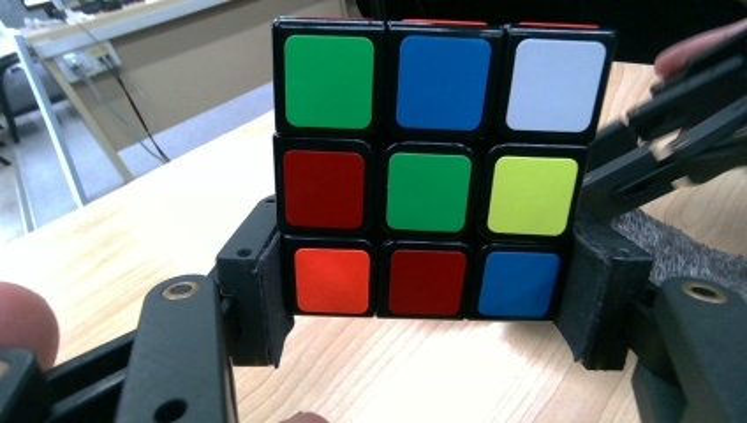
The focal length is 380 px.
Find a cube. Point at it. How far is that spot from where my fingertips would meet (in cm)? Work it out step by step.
Where the fingertips would meet: pixel (405, 236), depth ≈ 11.4 cm
Cube: pixel (437, 180), depth ≈ 7.8 cm
Ahead = object depth − fingertip depth = 7.8 − 11.4 = -3.6 cm
Right of the fingertips ≈ 0.4 cm
Down from the fingertips ≈ -1.4 cm
Total distance = √(ahead² + right² + down²) = √((-3.6)² + 0.4² + (-1.4)²) = 3.9 cm
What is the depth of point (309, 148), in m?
0.077
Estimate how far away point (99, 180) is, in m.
1.663
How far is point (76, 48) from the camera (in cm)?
119.3
